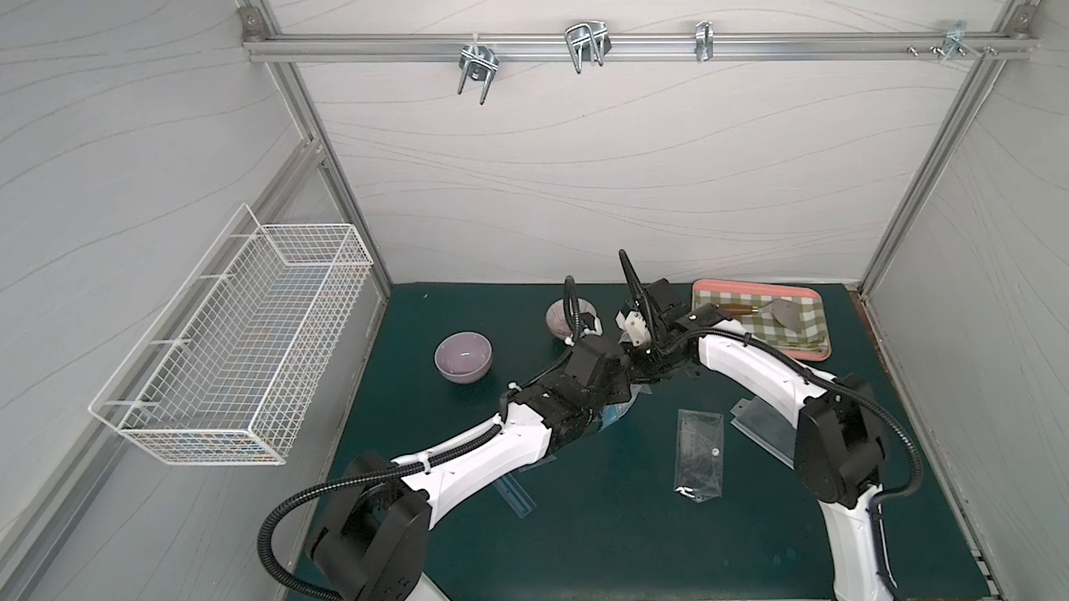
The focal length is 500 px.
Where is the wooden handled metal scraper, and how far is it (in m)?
(787, 312), 1.175 m
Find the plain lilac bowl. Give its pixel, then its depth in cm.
(464, 357), 107.5 cm
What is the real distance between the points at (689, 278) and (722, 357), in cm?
61.1
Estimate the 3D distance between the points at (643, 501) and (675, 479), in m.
0.070
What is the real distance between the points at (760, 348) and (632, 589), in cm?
45.5
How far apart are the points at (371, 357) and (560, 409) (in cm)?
66.8
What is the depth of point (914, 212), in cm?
107.7
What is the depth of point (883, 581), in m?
0.629
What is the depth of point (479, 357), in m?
1.066
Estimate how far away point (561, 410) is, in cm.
62.4
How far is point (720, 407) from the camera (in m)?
1.025
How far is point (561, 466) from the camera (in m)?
0.943
